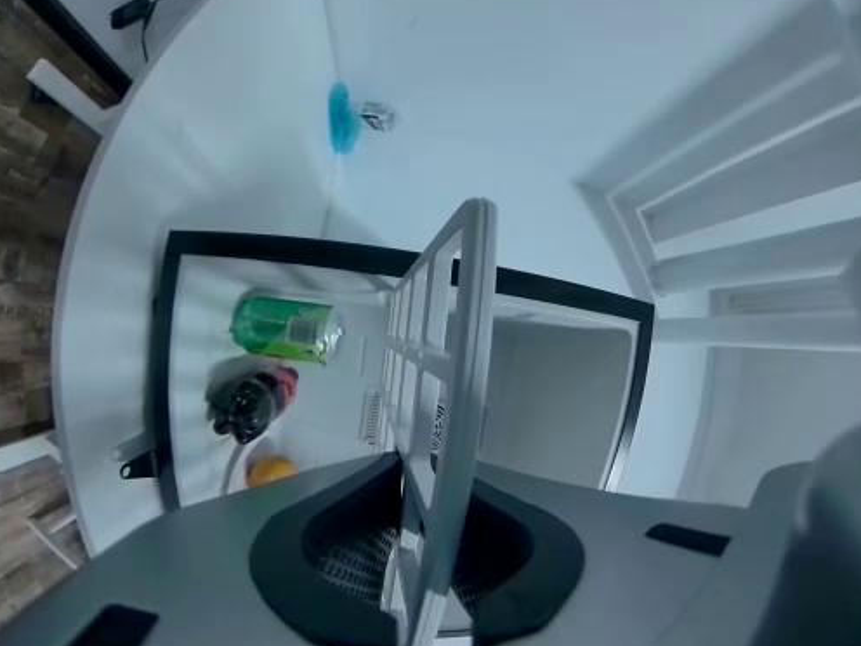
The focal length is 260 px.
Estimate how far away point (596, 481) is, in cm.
20.6
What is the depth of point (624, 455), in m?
0.201
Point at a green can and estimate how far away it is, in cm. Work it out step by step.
Position in the image: (285, 330)
Edge pixels: (279, 359), (292, 299)
Span in the image = sqrt((292 - 279)^2 + (359 - 299)^2) = 61 px
Actual span ≈ 6.1 cm
Distance = focal length * actual span / span in the image = 260 * 6.1 / 61 = 26.0 cm
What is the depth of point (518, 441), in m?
0.362
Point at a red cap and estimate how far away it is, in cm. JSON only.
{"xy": [289, 381], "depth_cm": 28.8}
